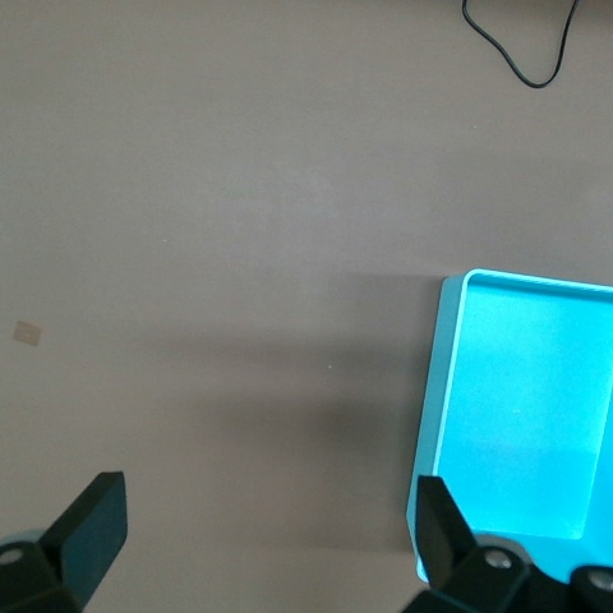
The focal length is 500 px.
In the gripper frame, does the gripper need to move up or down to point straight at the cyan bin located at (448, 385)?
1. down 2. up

1. down

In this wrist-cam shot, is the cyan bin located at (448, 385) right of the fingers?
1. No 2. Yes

2. Yes

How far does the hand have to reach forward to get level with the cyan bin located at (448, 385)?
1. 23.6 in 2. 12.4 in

2. 12.4 in

